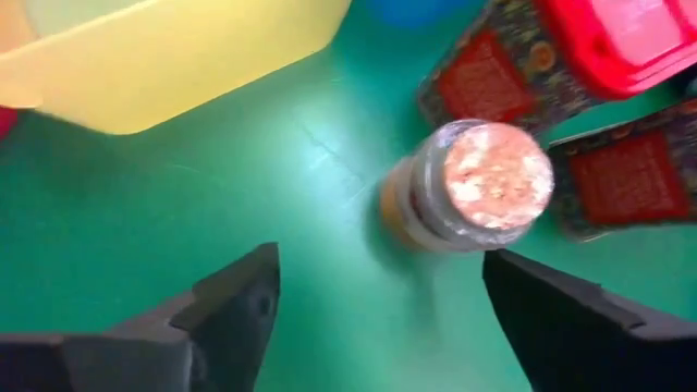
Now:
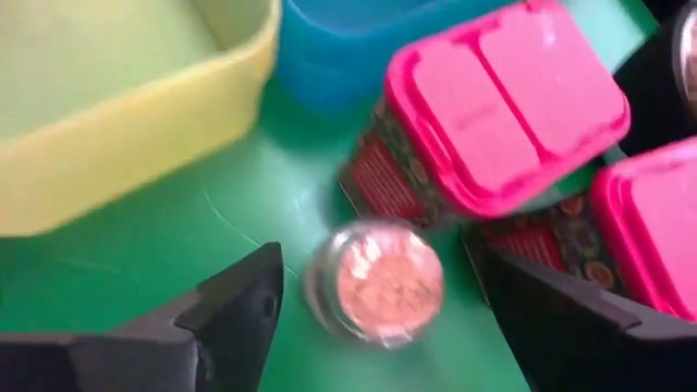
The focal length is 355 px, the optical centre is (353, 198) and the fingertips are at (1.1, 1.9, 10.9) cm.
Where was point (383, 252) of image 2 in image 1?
[494, 145]
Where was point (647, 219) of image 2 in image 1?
out of view
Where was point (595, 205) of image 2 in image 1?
out of view
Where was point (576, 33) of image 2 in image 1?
out of view
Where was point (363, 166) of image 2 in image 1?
[458, 70]
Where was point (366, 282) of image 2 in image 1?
[475, 171]
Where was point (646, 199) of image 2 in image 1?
out of view
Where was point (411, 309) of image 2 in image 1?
[512, 206]
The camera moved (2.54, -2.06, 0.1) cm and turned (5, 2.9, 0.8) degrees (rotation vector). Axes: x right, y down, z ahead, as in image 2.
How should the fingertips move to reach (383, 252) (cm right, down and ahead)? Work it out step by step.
Match in image 1: (494, 145)
Lens distortion: small
Corrected for the turn = (494, 145) rotated by (-5, -2.9, -0.8) degrees = (472, 175)
Shift in x = 472 - 383 = 89 px
Pixels from centre = 472 - 353 = 119 px
Depth = (focal length × move right - pixels from centre × move ahead) / shift = (355 × 2.54 - 119 × 0.1) / 89 = (901.7 - 11.9) / 89 = 889.8 / 89 = 10.0 cm
Right of the camera = (x - centre x) × depth / focal length = (383 - 353) × 10.0 / 355 = 0.8 cm
Down from the camera = (y - centre y) × depth / focal length = (252 - 198) × 10.0 / 355 = 1.5 cm
Offset = (right, down, depth) - fingertips = (0.8, 1.5, 10.0) - (1.1, 1.9, 10.9) = (-0.3, -0.4, -0.9) cm
Between the fingers? yes
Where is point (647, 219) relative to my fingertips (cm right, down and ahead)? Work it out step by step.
Match in image 1: out of view, so can't triangulate
Depth by eye ≈ 9.0 cm
Right of the camera = (x - centre x) × depth / focal length = (647 - 353) × 9.0 / 355 = 7.5 cm
Down from the camera = (y - centre y) × depth / focal length = (219 - 198) × 9.0 / 355 = 0.5 cm
Offset = (right, down, depth) - fingertips = (7.5, 0.5, 9.0) - (1.1, 1.9, 10.9) = (6.4, -1.4, -1.9) cm
Between the fingers? no
